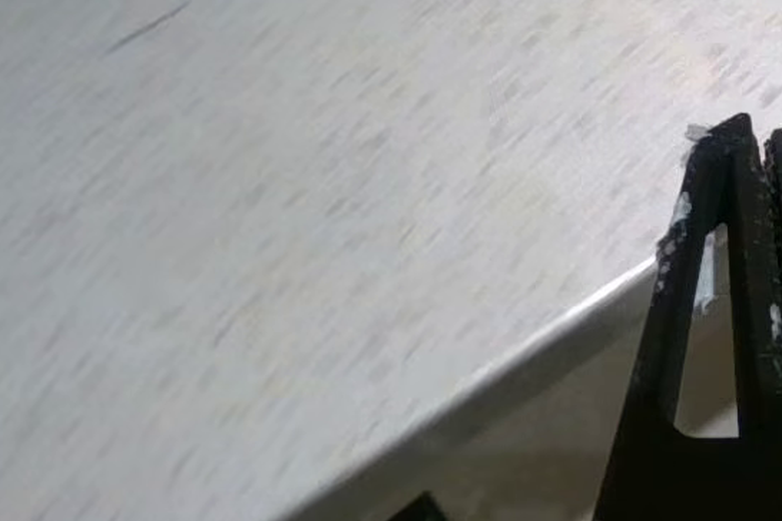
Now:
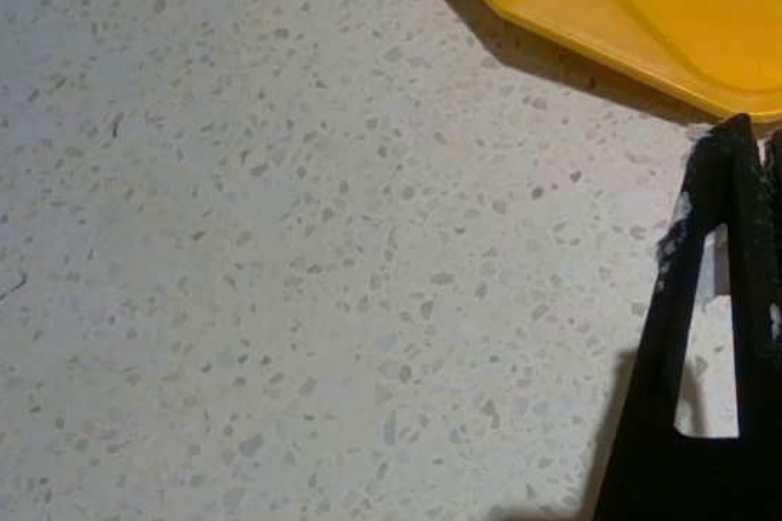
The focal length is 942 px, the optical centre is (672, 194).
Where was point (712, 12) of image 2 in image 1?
out of view
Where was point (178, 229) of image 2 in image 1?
out of view
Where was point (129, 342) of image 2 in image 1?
[272, 58]
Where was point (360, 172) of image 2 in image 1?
out of view
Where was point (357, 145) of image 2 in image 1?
out of view
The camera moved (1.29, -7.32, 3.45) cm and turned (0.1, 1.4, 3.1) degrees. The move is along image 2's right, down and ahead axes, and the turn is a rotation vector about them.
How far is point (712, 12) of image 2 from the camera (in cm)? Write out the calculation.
Match in image 1: out of view, so can't triangulate
Depth ~ 28.5 cm
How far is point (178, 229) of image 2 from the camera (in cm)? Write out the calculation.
Match in image 1: out of view, so can't triangulate
Depth ~ 26.1 cm
